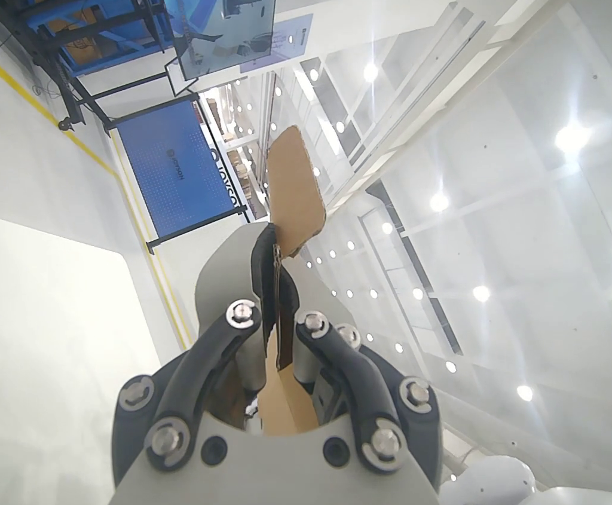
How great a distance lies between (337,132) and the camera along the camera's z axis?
5.36m

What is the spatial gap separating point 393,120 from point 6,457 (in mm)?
5030

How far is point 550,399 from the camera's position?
4.11m

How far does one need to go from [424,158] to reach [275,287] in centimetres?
540.6

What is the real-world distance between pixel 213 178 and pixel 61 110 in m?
1.49

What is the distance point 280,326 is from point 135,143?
12.484 ft

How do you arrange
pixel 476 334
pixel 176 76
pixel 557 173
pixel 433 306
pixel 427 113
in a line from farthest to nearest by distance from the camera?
pixel 433 306 → pixel 476 334 → pixel 427 113 → pixel 557 173 → pixel 176 76

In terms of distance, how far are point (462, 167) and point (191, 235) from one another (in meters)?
3.99

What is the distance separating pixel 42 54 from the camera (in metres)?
1.59

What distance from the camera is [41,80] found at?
180.1cm

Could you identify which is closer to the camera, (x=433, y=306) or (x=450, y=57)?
(x=450, y=57)

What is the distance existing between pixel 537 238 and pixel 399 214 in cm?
219.2

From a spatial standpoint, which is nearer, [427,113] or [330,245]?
[427,113]

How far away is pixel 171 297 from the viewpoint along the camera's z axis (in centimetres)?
300.0

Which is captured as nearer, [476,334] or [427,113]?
[427,113]

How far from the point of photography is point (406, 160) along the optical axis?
5.19 metres

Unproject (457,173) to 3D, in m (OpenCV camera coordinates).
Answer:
(2.303, -1.201, 4.497)

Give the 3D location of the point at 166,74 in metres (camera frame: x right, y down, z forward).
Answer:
(-1.381, -1.777, 2.649)

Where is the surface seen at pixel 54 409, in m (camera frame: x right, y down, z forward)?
(-0.291, 0.184, 0.291)

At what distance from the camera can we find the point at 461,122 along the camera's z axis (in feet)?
13.93

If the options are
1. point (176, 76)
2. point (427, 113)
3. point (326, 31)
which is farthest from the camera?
point (427, 113)

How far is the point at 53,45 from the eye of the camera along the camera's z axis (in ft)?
5.43

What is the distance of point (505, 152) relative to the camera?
389.5cm
